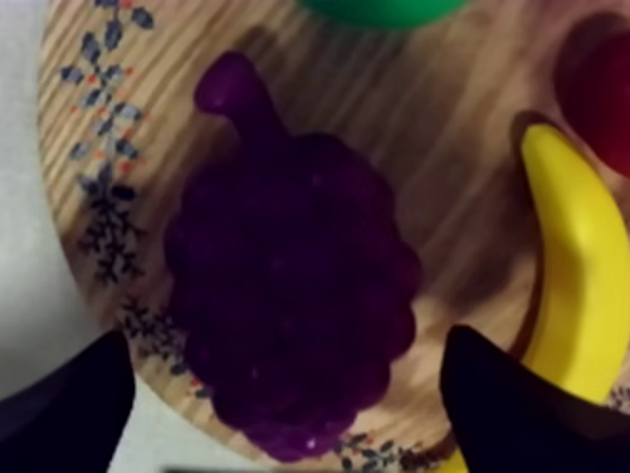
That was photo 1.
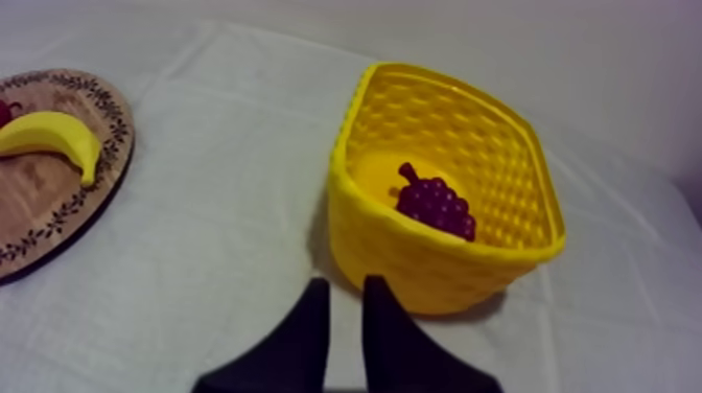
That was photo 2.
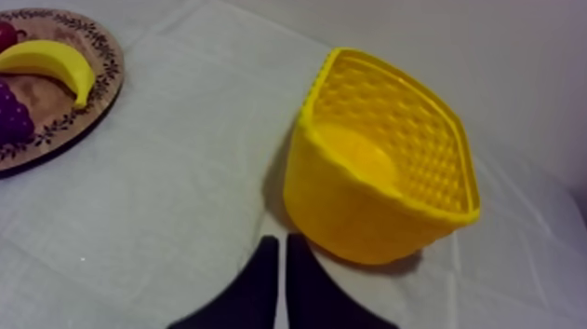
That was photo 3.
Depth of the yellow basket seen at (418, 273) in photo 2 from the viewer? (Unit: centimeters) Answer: Close to 25.9 cm.
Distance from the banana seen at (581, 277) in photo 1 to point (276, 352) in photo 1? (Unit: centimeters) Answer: The distance is about 9.5 cm.
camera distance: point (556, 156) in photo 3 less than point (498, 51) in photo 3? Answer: no
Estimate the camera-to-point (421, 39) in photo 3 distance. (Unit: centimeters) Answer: 58.3 cm or so.
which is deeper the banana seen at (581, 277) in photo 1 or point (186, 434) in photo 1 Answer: I think point (186, 434) in photo 1.
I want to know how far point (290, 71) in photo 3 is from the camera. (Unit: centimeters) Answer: Roughly 50.9 cm.
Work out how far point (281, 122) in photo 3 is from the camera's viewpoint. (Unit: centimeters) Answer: The camera is 42.3 cm from point (281, 122) in photo 3.
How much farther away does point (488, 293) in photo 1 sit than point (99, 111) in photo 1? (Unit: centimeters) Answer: About 4.0 cm.
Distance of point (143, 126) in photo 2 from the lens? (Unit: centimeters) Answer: 36.8 cm or so.
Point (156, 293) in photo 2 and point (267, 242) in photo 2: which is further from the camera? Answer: Point (267, 242) in photo 2, it's more distant.
